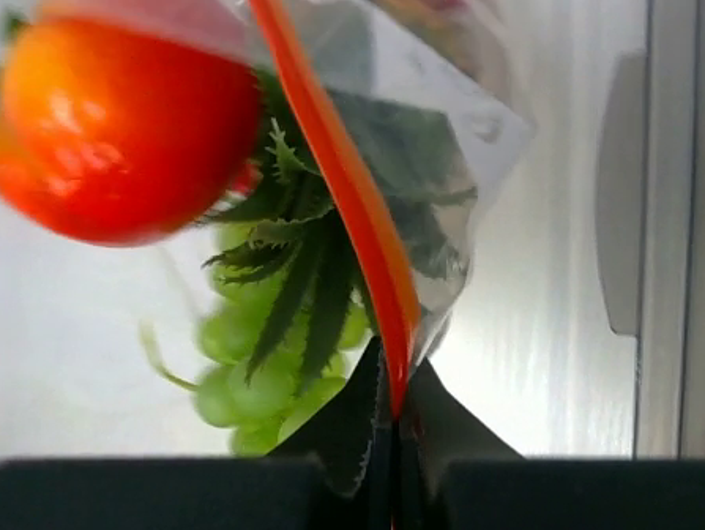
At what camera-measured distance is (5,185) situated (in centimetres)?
16.8

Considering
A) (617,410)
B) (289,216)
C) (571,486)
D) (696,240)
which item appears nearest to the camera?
(571,486)

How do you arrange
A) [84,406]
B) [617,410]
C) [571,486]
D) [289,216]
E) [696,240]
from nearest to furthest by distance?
[571,486], [289,216], [696,240], [617,410], [84,406]

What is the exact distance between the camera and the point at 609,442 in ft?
0.94

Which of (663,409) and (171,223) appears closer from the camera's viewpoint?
(171,223)

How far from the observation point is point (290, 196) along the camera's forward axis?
20.0cm

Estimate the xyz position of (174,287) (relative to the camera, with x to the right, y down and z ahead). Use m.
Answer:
(-0.110, 0.014, 0.394)

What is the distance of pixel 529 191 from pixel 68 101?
20.6 cm

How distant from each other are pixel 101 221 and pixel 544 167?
0.660ft

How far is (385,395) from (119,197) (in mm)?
96

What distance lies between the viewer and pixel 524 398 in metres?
0.30

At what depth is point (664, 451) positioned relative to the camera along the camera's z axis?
0.27m

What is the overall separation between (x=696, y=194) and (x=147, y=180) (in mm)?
225

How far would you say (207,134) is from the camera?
16.7 cm

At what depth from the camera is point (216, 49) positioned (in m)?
0.17

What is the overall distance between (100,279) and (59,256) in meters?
0.04

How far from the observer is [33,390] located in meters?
0.46

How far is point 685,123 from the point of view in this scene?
259 millimetres

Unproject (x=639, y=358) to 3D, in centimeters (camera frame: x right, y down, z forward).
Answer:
(13.4, 4.4, 27.6)

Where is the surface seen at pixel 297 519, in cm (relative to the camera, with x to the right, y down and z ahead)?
(-0.3, 1.6, 3.9)

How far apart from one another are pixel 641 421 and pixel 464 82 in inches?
7.02

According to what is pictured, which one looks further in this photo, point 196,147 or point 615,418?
point 615,418

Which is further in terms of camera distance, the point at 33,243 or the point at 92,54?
the point at 33,243
